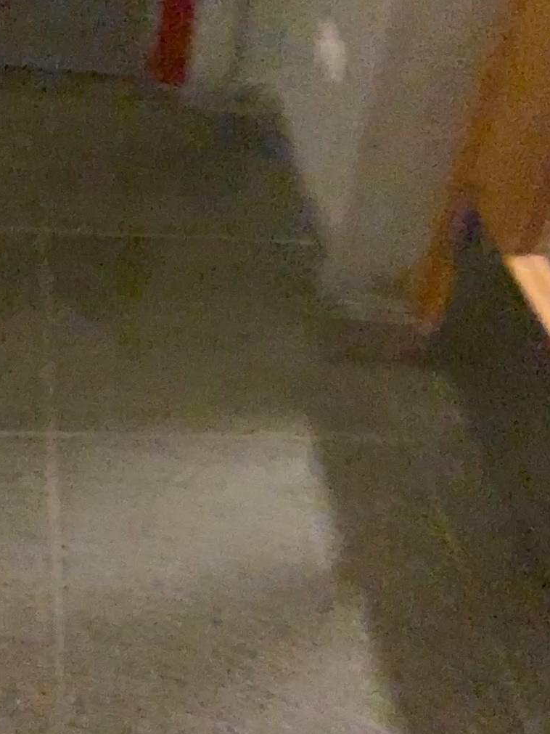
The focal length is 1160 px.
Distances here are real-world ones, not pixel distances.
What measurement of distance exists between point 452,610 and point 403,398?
53 cm

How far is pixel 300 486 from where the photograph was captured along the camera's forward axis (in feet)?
6.72

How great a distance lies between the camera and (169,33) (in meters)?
3.15

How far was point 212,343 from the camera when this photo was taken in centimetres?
234

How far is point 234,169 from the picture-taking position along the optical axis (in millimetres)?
2929

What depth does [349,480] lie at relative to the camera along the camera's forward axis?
2090mm

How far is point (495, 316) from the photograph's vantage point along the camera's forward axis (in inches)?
86.2

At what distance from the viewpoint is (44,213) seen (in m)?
2.61

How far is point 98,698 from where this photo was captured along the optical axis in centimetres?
162

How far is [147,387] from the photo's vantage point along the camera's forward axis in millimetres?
2191

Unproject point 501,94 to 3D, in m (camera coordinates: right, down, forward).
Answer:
(0.41, -0.50, 2.17)

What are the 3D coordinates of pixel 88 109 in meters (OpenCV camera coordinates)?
(-0.49, -0.68, 3.05)

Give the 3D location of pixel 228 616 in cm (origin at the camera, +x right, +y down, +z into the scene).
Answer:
(-7, 38, 178)
